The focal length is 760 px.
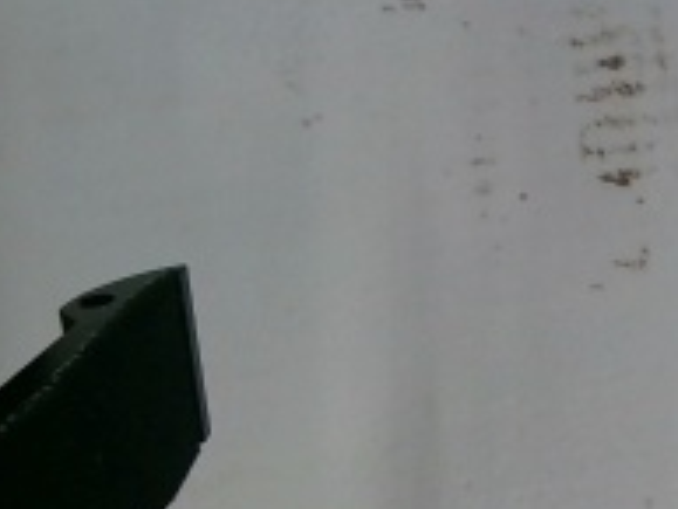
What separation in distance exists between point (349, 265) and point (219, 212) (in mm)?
49

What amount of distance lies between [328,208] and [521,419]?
105mm

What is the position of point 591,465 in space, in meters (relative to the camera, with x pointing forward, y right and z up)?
(0.277, 0.095, -0.080)

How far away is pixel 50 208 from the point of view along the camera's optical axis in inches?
11.02

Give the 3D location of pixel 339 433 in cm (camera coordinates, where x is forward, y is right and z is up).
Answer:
(27.6, 0.1, -6.4)

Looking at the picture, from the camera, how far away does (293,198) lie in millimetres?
280

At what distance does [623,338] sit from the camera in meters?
0.28

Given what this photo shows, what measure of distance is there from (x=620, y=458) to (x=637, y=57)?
6.14 inches

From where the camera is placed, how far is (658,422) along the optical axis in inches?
10.92

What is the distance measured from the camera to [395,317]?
0.28 metres

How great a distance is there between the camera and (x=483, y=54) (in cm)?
28.3

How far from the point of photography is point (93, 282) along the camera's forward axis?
279 mm

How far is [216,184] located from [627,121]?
156 millimetres

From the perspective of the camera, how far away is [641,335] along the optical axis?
279mm

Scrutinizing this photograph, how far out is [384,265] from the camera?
27.9 centimetres

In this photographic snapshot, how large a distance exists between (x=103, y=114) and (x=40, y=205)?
0.123 feet

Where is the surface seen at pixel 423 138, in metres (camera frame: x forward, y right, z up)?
(0.281, 0.032, 0.043)

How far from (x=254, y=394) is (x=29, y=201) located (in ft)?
0.33
